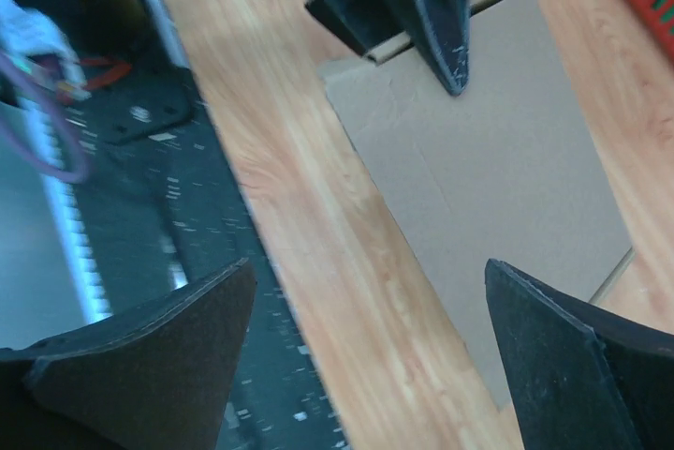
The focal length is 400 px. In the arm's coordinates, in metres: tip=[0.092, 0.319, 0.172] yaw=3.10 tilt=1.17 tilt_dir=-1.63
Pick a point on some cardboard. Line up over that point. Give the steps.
Cardboard: at (482, 161)
Spot straight below the gripper: (355, 308)
Error right in the picture ≈ 0.066 m
Error up in the picture ≈ 0.067 m
Picture right, in the arm's axes = (cos(yaw), sin(yaw)) = (cos(3.10), sin(3.10)) = (-0.999, 0.042)
Picture up, in the arm's axes = (-sin(yaw), cos(yaw)) = (-0.042, -0.999)
Move = error right * picture right + error up * picture up = 0.066 * (-0.999, 0.042) + 0.067 * (-0.042, -0.999) = (-0.069, -0.064) m
Goal = tip + move = (0.092, 0.319) + (-0.069, -0.064) = (0.023, 0.255) m
Length of the move = sqrt((-0.069)^2 + (-0.064)^2) = 0.094 m
Already lined up (within 0.02 m)? 0.094 >= 0.02, so no
